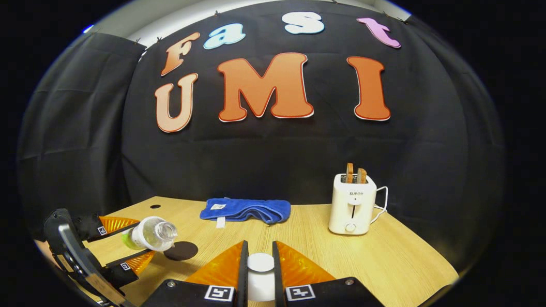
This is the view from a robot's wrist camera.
Could you check if the spot at pixel 155,172 is closer to the camera than 60 inches? yep
Work out how far the spot at pixel 125,205 is from the camera's viewpoint. (in inches) Tell me briefly. 25.6 inches.
Say the depth of the spot at pixel 249,102. (in inches) Tell me briefly. Close to 22.1 inches.
quick q: the spot at pixel 259,139 under 40 inches from the cam? yep
What's the depth of the spot at pixel 319,162 in this frame? (in inches) Tell me briefly. Maybe 21.4 inches.
